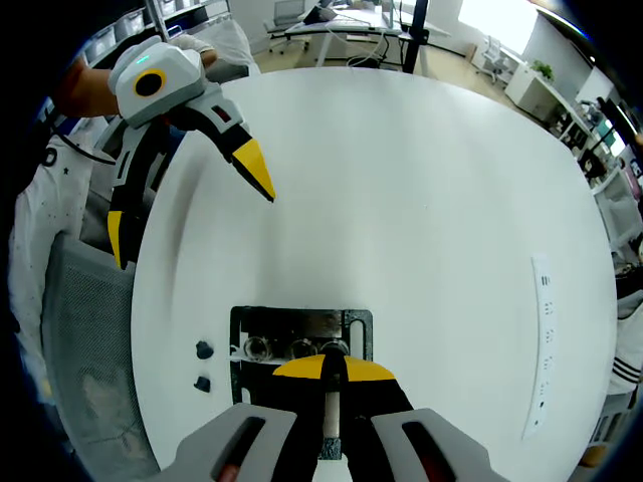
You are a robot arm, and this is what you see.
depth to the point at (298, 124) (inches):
11.1
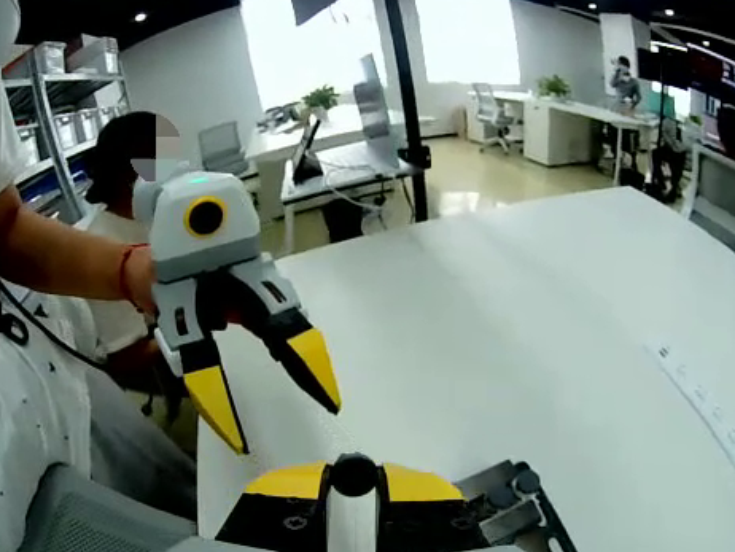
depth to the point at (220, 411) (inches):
5.6
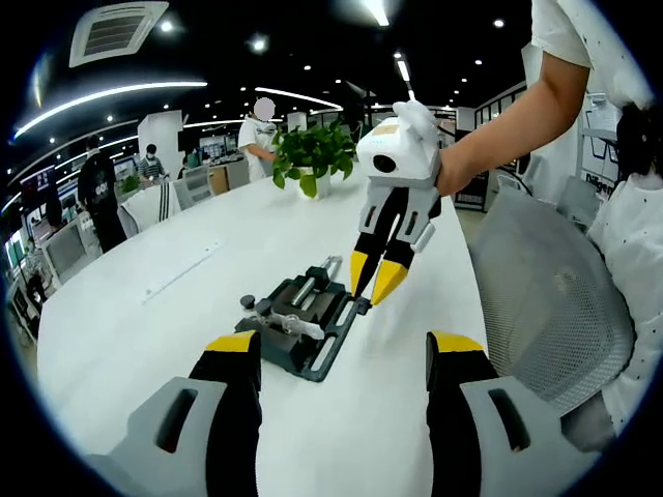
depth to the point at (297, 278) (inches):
13.6
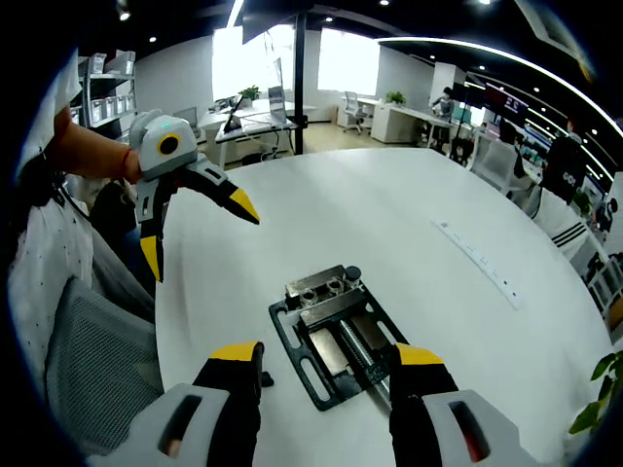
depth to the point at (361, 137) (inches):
154.1
